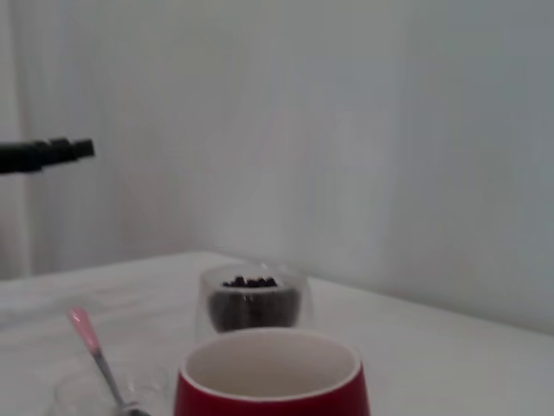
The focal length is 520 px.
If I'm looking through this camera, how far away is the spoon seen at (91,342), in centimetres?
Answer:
42.9 cm
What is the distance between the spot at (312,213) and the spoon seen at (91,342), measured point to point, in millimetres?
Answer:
342 mm
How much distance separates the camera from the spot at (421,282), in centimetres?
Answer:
59.6 cm
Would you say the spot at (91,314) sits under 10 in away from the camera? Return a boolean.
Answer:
False
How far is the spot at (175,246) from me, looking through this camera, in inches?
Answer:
35.7 in
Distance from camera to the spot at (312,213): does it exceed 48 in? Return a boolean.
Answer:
False
